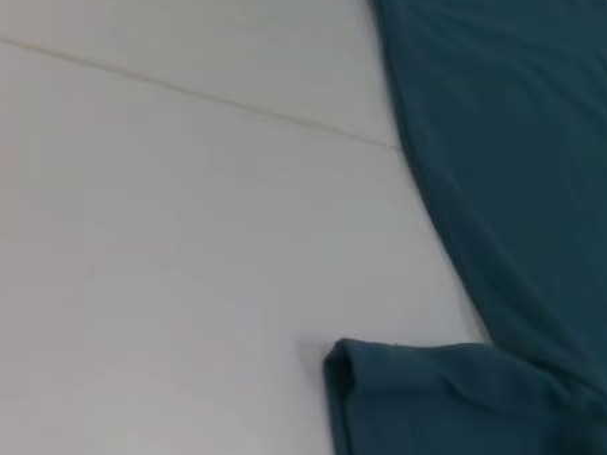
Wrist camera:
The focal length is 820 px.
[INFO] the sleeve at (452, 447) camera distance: 25.7 cm.
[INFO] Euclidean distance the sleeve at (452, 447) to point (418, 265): 8.3 cm.
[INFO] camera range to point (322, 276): 29.5 cm.
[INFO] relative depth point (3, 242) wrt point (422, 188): -10.5 cm.
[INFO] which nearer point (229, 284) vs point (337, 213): Point (229, 284).
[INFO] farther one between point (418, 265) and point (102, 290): Point (418, 265).
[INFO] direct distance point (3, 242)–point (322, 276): 10.6 cm.
